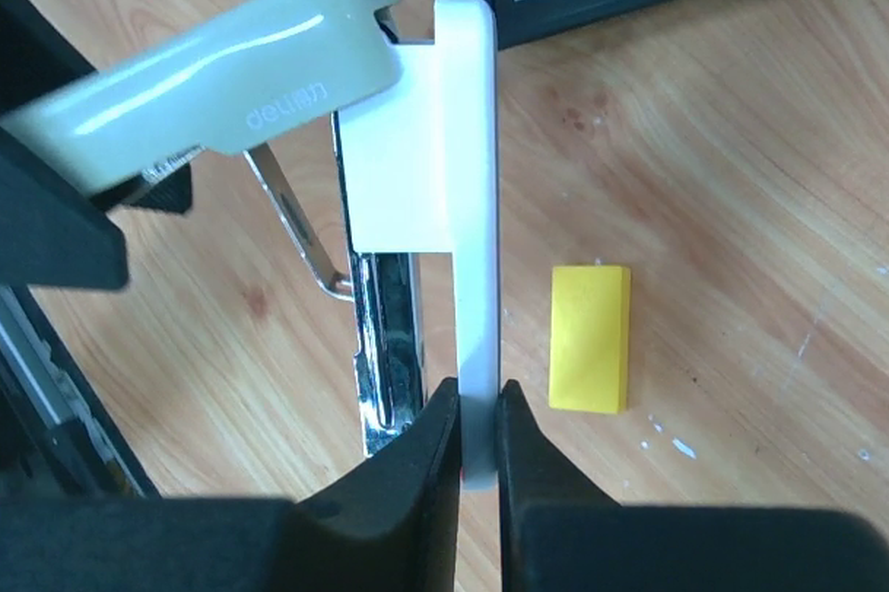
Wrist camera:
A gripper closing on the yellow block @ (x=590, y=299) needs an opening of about 2.7 cm.
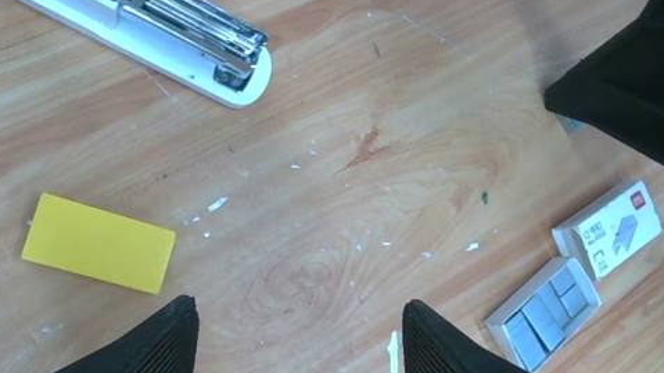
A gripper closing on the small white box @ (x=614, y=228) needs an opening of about 3.3 cm.
